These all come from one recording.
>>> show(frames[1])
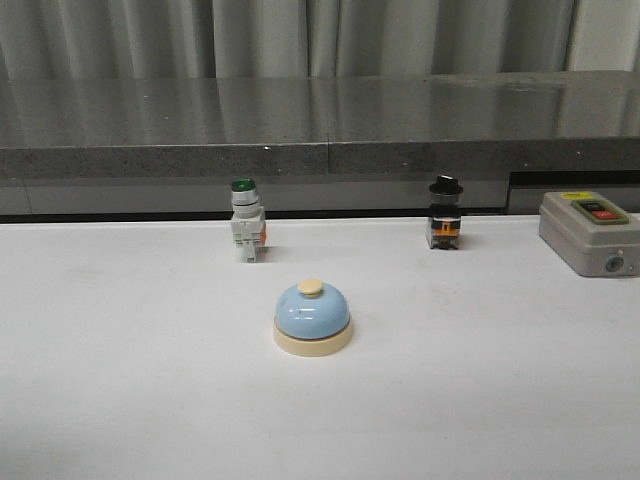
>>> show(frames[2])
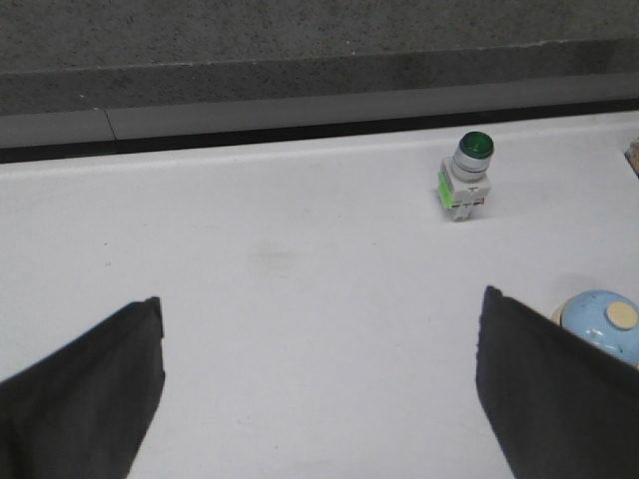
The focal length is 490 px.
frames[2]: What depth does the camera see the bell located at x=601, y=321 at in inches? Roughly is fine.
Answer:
The bell located at x=601, y=321 is at a depth of 13 inches.
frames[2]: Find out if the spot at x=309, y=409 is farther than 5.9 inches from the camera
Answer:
yes
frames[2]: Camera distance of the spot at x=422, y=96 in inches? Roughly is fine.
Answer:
From where the picture was taken, the spot at x=422, y=96 is about 18 inches away.
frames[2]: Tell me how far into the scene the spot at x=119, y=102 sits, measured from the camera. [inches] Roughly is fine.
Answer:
The spot at x=119, y=102 has a depth from the camera of 16 inches.
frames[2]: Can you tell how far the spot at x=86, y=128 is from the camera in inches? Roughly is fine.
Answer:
Seen from the camera, the spot at x=86, y=128 lies at a depth of 17 inches.
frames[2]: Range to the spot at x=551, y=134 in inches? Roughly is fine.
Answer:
In camera coordinates, the spot at x=551, y=134 has a depth of 19 inches.
